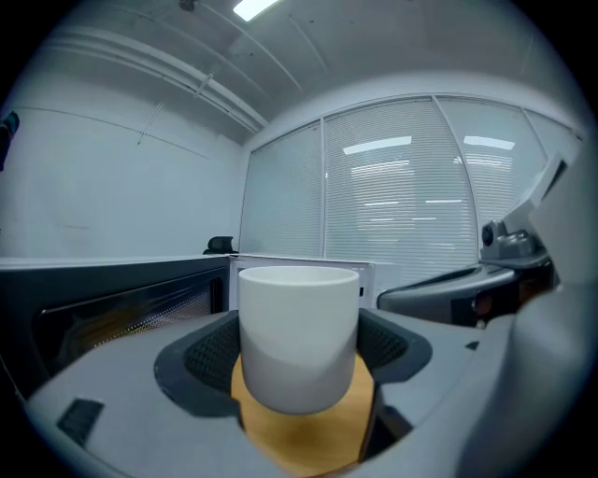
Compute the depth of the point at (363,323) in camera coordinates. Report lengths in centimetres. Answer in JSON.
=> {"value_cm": 7.3}
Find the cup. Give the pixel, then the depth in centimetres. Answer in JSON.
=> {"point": [300, 337], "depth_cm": 5.3}
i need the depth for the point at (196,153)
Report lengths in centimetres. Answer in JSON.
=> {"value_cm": 141.0}
